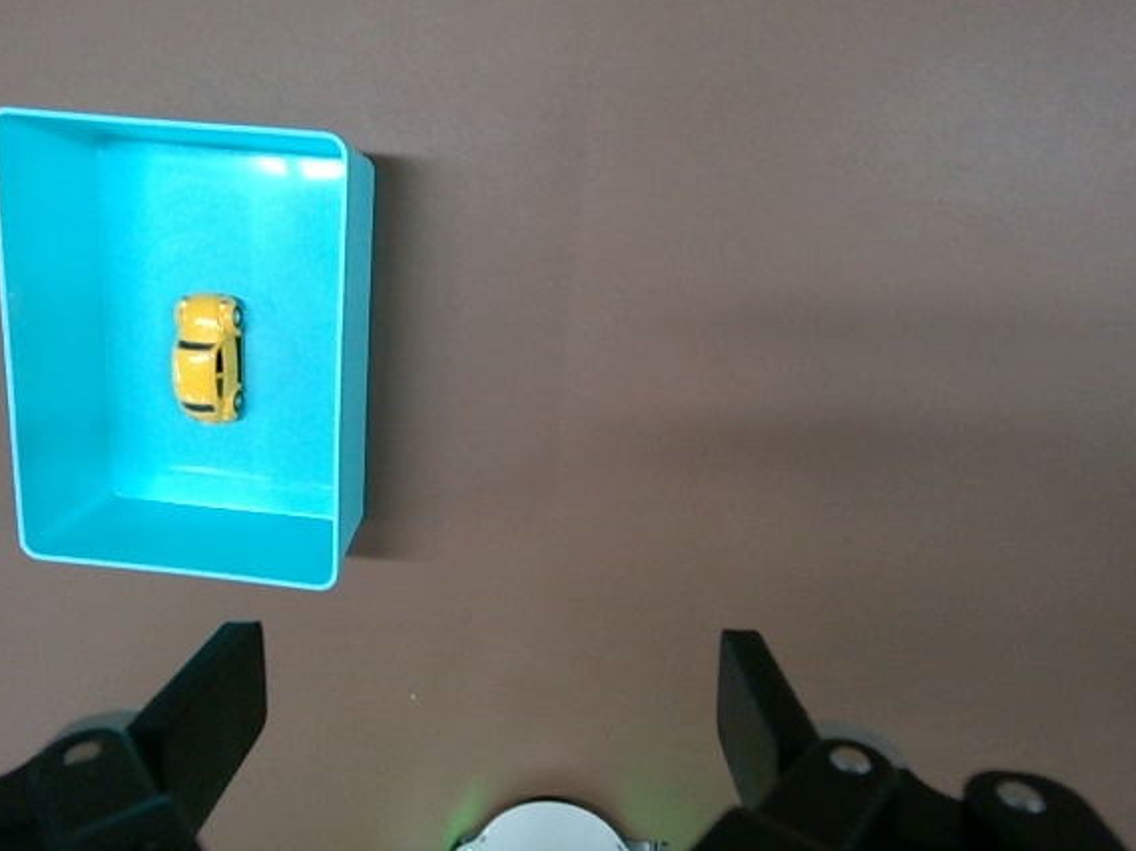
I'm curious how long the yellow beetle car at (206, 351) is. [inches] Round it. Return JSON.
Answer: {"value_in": 4}
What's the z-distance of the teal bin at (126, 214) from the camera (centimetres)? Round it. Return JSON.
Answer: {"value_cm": 61}
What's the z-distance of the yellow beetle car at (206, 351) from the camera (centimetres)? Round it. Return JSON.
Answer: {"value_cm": 60}
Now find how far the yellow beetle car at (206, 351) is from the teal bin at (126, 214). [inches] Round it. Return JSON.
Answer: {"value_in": 5}
